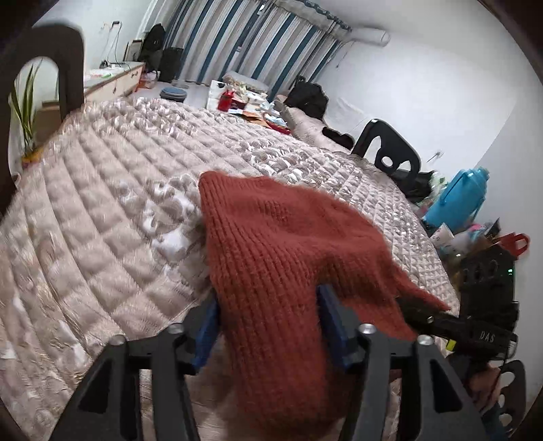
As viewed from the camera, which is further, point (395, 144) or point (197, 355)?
point (395, 144)

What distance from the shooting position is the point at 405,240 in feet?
1.30

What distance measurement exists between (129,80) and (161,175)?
2.48 meters

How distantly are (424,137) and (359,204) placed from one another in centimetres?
224.2

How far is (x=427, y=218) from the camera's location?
64.7cm

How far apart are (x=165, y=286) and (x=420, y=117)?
2.77 m

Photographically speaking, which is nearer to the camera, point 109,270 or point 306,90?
point 109,270

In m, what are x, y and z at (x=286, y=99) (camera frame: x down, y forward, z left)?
(-2.039, 2.699, -0.274)

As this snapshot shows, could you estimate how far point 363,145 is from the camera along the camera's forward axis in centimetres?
56.3

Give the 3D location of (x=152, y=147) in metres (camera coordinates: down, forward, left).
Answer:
(-0.106, 0.214, 0.143)

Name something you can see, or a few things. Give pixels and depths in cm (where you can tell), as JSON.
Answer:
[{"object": "blue flask", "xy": [458, 197]}, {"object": "striped curtains", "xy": [244, 44]}, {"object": "black chair", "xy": [390, 153], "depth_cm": 63.2}, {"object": "quilted beige bedspread", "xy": [102, 210], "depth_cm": 13.6}, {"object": "rust-red knitted sweater", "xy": [272, 258], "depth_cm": 11.2}]

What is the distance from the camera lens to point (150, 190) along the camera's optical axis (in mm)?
175

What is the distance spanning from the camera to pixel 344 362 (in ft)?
0.21

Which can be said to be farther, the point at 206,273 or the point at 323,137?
the point at 323,137

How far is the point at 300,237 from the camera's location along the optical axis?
13.8 centimetres

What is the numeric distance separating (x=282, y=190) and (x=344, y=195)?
236 mm

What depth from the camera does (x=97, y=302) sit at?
97mm

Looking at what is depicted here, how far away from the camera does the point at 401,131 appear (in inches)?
74.71
